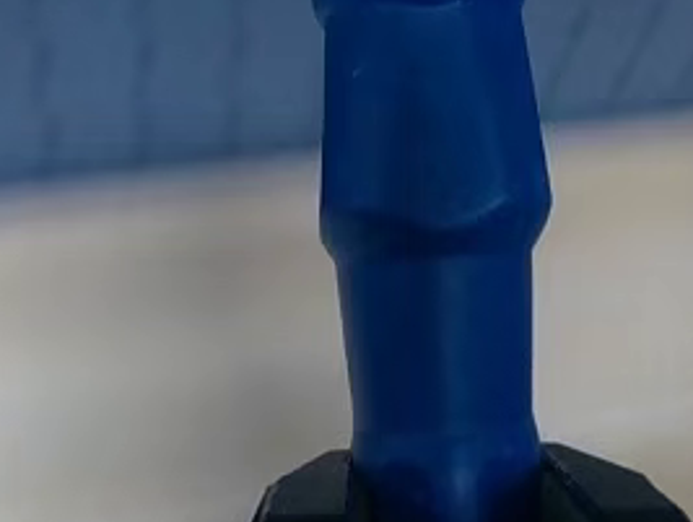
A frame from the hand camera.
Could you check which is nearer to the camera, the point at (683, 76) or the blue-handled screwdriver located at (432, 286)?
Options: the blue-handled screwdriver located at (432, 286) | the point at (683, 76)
the blue-handled screwdriver located at (432, 286)
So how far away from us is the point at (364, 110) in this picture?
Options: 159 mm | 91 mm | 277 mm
91 mm
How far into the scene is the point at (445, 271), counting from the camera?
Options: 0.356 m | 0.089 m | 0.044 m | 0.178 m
0.089 m
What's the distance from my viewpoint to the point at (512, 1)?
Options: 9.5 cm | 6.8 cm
9.5 cm
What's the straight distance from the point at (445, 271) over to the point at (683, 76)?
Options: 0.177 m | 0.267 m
0.267 m
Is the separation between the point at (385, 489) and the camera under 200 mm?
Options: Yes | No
Yes
